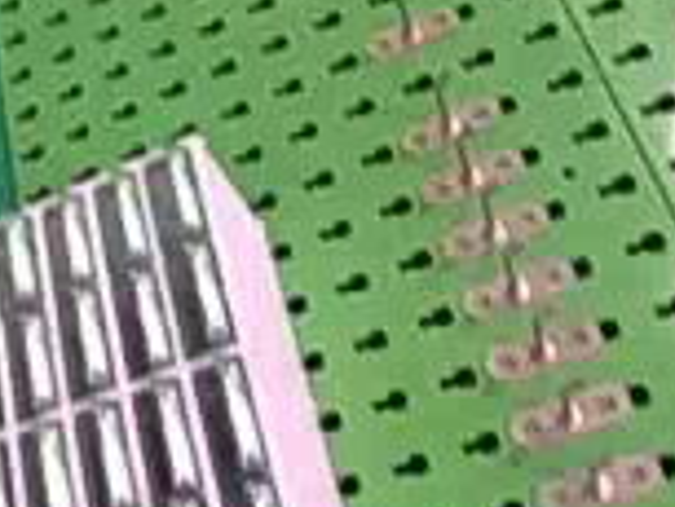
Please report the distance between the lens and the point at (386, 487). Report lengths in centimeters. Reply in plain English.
The point at (386, 487) is at a depth of 67.5 cm.
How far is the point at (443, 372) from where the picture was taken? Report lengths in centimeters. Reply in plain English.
In camera coordinates, the point at (443, 372) has a depth of 70.0 cm.
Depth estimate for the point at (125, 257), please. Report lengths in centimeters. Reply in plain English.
Looking through the camera, the point at (125, 257) is about 62.4 cm away.
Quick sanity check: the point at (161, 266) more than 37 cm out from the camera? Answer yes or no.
yes
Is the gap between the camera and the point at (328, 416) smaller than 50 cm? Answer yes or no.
no
